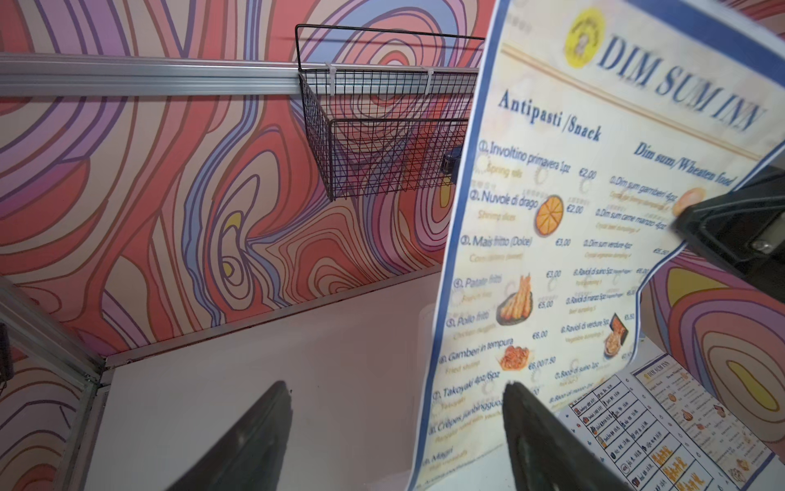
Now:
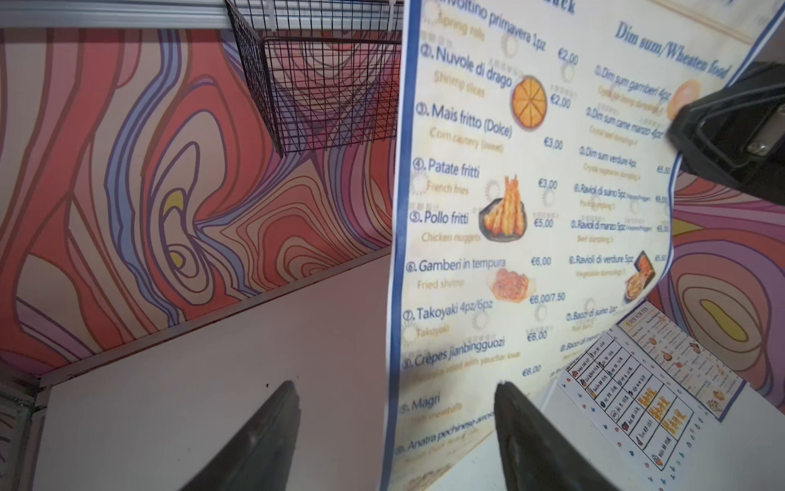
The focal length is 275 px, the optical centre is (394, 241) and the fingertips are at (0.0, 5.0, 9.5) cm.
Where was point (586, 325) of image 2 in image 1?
[572, 380]
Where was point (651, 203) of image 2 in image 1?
[630, 274]
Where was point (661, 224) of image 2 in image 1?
[631, 289]
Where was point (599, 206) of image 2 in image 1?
[589, 283]
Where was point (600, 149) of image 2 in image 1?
[602, 239]
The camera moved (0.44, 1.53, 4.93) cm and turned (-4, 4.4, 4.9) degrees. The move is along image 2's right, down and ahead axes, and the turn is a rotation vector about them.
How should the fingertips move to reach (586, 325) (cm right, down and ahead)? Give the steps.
Same point in image 1: (572, 380)
Lens distortion: small
Corrected for the turn = (572, 380) rotated by (4, -4.4, -4.9) degrees = (548, 338)
Disparity in x = 548 - 586 = -38 px
Pixels from centre = 548 - 394 = 154 px
Depth = (focal length * move right - pixels from centre * move ahead) / disparity = (275 * 0.44 - 154 * 4.93) / (-38) = (121 - 759.22) / (-38) = -638.22 / (-38) = 16.8 cm
Right of the camera: about 11.8 cm
Down from the camera: about 4.8 cm
Offset = (right, down, depth) - fingertips = (11.8, 4.8, 16.8) - (0.0, 5.0, 9.5) = (11.8, -0.2, 7.3) cm
Between the fingers? no
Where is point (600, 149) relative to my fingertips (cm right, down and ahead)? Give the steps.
Same point in image 1: (602, 239)
Lens distortion: small, but non-square pixels can throw off triangulation
Depth: about 14.6 cm
Right of the camera: about 11.0 cm
Down from the camera: about -4.6 cm
Offset = (right, down, depth) - fingertips = (11.0, -4.6, 14.6) - (0.0, 5.0, 9.5) = (11.0, -9.6, 5.1) cm
Between the fingers? no
